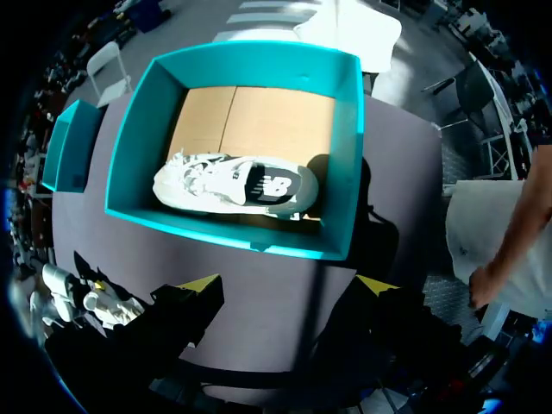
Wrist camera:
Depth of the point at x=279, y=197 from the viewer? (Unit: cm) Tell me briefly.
Close to 28.0 centimetres.

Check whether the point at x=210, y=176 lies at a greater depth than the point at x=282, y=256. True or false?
False.

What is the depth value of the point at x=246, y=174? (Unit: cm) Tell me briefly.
Somewhere near 21.3 centimetres.

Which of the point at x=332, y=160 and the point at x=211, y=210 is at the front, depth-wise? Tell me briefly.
The point at x=211, y=210 is nearer the lens.

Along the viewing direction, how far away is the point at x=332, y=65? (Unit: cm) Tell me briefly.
Roughly 22.1 centimetres.

